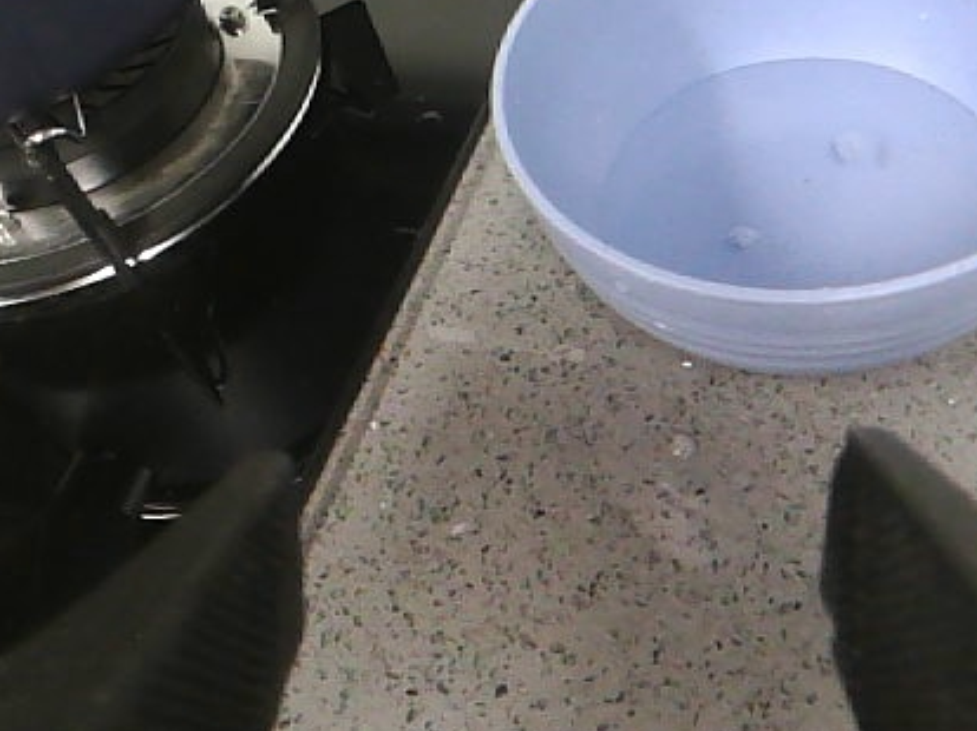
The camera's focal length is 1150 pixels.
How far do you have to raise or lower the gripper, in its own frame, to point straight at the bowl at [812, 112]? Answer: Shift 2.1 cm down.
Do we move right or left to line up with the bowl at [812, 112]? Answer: Right, that's it.
